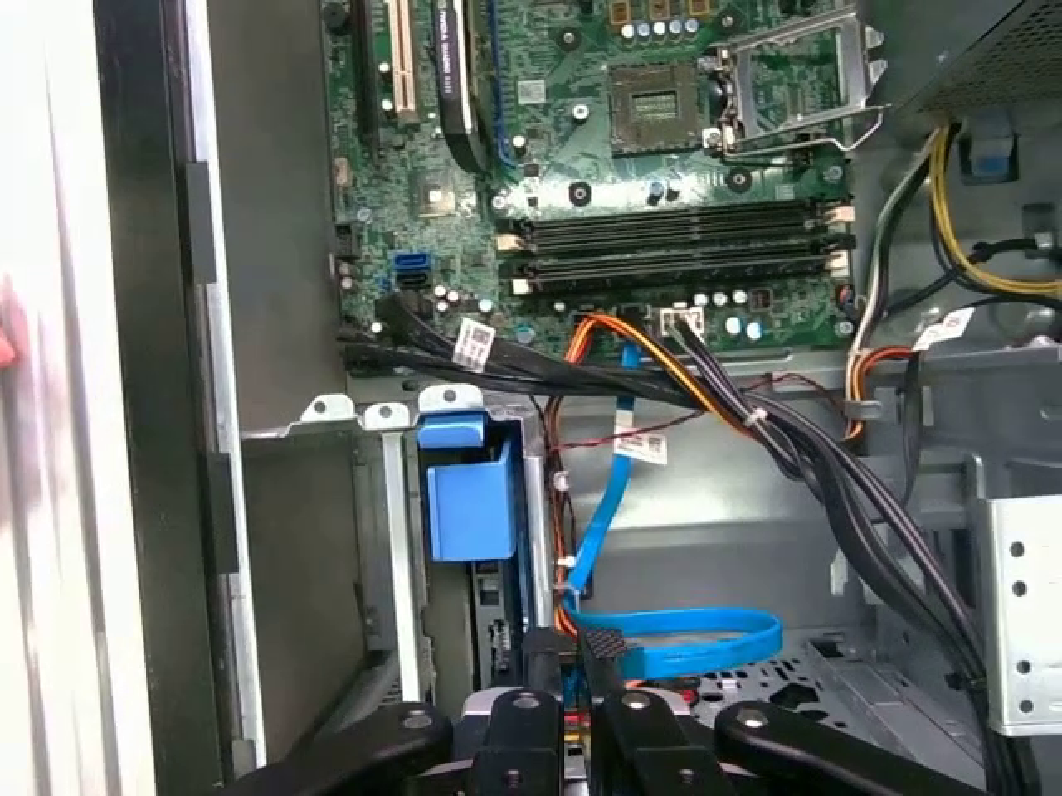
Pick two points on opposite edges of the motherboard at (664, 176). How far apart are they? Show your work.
Real span ≈ 24.7 cm
Endpoints: (332, 176), (848, 176)
Apparent span = 848 − 332 = 516 px
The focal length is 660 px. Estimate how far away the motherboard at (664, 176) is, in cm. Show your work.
Depth = focal length × real span ÷ apparent span = 660 × 24.7 ÷ 516 = 31.6 cm
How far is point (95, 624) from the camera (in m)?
0.356
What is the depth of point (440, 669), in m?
0.185
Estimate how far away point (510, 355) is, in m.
0.250
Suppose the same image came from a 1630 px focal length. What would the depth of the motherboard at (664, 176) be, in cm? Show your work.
Depth = focal length × real span ÷ apparent span = 1630 × 24.7 ÷ 516 = 78.0 cm
